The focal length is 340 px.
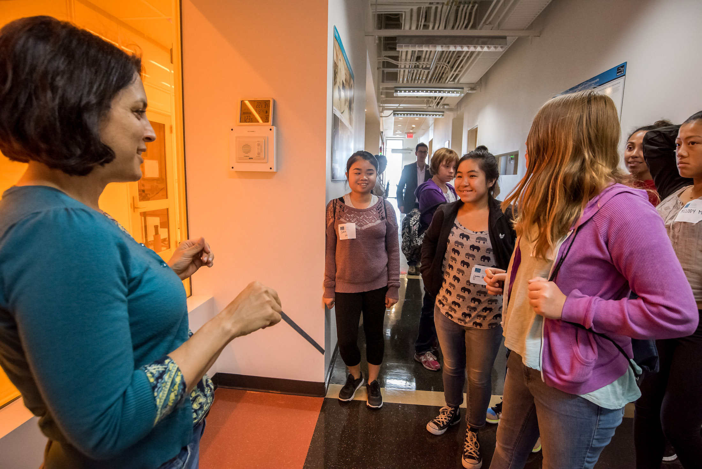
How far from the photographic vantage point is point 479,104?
836 cm

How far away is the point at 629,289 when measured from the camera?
0.91m

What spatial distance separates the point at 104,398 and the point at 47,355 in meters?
0.10

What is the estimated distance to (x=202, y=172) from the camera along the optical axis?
225cm

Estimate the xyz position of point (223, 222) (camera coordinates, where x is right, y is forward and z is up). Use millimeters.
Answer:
(-863, 2283, 80)

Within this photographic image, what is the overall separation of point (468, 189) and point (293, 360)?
5.30ft

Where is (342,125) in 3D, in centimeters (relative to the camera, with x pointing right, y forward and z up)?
(-7, 275, 89)

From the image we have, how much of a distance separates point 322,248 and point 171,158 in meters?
1.32

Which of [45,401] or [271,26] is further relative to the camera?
[271,26]

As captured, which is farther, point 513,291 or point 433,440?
point 433,440

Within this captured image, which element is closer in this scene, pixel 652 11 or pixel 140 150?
pixel 140 150

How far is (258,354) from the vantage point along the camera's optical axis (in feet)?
7.73

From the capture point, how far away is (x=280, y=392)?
2365mm

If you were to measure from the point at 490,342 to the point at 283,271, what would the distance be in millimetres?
1340

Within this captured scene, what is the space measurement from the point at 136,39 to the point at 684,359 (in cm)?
385

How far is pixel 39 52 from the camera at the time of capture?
55 cm

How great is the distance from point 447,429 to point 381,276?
989 mm

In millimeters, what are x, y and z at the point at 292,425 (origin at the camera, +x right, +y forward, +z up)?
(-360, 2059, -1165)

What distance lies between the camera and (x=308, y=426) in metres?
2.05

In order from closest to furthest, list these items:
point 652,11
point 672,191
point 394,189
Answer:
point 672,191, point 652,11, point 394,189

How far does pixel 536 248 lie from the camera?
1.00 m

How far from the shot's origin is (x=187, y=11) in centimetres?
212

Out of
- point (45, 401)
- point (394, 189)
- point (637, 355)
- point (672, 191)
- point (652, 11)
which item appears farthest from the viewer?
point (394, 189)
